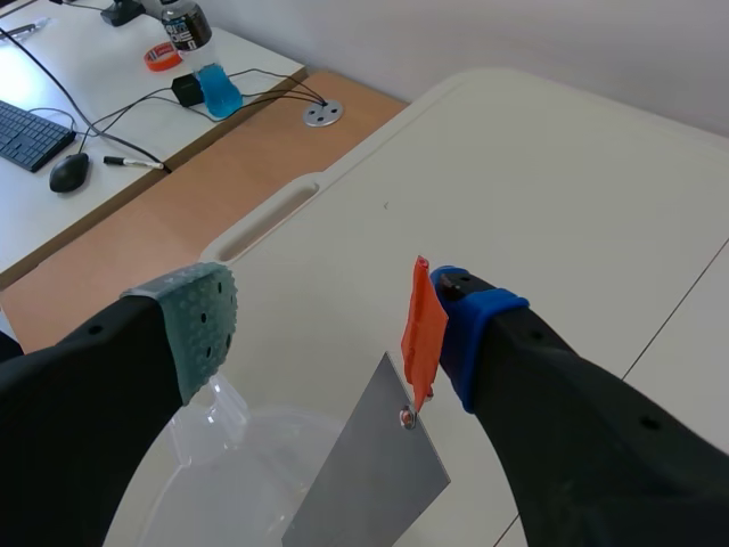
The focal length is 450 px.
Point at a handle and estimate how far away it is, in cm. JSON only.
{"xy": [279, 207], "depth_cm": 38.9}
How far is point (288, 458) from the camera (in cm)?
26.1
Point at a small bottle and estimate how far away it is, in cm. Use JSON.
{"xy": [188, 29], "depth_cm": 72.3}
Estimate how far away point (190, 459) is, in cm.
26.9
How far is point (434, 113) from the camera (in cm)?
41.5
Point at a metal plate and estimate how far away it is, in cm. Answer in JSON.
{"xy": [317, 116], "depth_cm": 81.8}
